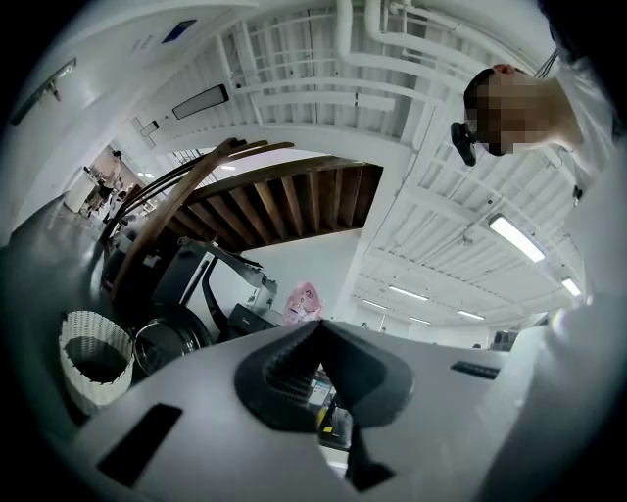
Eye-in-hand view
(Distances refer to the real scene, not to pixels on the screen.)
Distance (the spot at pixel x=436, y=228, the spot at pixel x=290, y=320): 2.25m.
nearer the camera, the spot at pixel x=436, y=228 or the spot at pixel x=434, y=314: The spot at pixel x=436, y=228.
line length the spot at pixel x=360, y=305 to the spot at pixel x=434, y=314: 2.95m.
the spot at pixel x=290, y=320 range from camera: 0.66m.
estimated depth of the spot at pixel x=360, y=305: 5.85m.
the spot at pixel x=400, y=246 distance from viewpoint: 2.49m.
